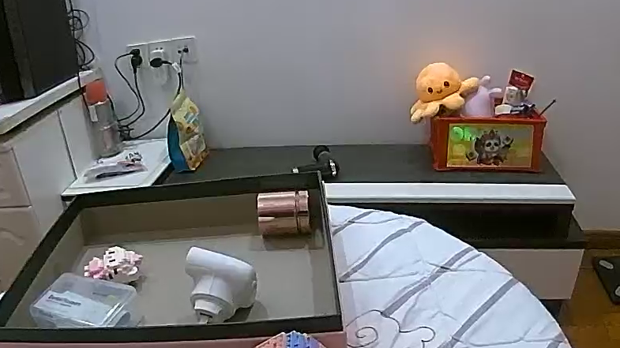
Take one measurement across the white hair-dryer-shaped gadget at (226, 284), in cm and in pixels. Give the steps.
Real size ~ 5.0 cm
Opposite edges: (193, 284), (257, 284)
Apparent size = 257 - 193 = 64 px
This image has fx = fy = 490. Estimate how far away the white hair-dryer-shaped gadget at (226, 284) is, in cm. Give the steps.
Depth = focal length * real size / apparent size = 490 * 5.0 / 64 = 38.3 cm
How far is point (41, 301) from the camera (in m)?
0.391
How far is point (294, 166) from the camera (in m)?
1.409
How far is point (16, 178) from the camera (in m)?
1.191
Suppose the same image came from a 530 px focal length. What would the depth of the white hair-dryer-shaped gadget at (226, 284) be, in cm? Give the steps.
Depth = focal length * real size / apparent size = 530 * 5.0 / 64 = 41.4 cm
